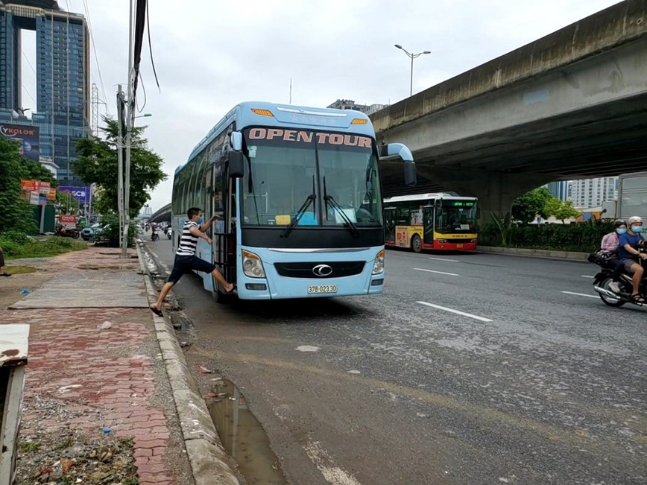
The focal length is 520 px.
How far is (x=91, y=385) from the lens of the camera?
4.39 meters

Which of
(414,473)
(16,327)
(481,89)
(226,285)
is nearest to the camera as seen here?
(16,327)

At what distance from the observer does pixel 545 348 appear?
6.23m

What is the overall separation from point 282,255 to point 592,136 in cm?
1786

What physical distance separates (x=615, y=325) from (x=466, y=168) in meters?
25.6

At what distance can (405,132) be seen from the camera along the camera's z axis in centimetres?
2472

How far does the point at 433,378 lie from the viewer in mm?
5121

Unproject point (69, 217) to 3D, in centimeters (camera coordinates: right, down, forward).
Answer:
(-2117, -211, 4312)

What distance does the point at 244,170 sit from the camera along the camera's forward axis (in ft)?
24.8

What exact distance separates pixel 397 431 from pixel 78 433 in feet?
7.35

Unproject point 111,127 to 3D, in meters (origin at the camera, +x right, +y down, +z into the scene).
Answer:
(-11.91, -6.45, 29.03)

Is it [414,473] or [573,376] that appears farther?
[573,376]

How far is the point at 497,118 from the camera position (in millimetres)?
18656

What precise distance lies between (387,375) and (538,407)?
146 centimetres

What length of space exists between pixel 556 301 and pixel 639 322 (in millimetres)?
2062

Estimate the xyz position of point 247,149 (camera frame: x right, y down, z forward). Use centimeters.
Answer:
(-112, -137, 759)

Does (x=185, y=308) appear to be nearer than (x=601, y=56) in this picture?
Yes

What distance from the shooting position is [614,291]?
361 inches

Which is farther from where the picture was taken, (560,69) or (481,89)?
(481,89)

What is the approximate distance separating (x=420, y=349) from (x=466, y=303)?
143 inches

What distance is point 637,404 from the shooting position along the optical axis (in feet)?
14.4

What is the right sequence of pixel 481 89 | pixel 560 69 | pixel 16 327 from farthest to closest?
pixel 481 89 > pixel 560 69 > pixel 16 327

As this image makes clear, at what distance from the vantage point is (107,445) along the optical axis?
326 centimetres
